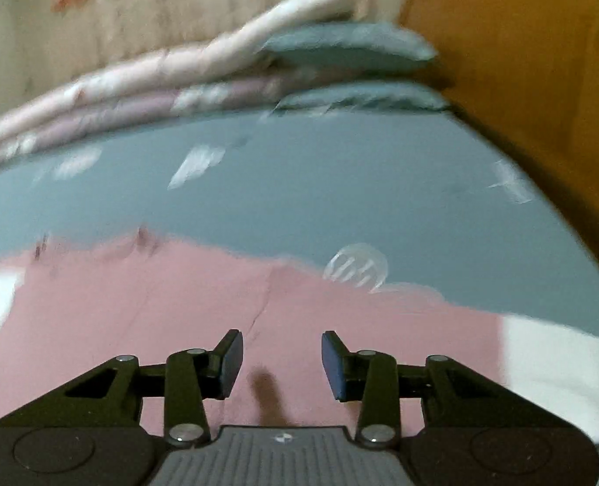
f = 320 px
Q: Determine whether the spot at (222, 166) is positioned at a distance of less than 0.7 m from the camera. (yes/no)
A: yes
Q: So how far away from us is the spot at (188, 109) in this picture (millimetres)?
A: around 777 mm
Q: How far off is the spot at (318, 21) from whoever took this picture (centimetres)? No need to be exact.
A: around 64 cm
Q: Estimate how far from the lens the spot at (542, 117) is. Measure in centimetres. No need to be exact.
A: around 33 cm
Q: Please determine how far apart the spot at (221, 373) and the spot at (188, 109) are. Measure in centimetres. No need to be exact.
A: around 84 cm
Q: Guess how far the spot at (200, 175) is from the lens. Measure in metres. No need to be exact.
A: around 0.42 m
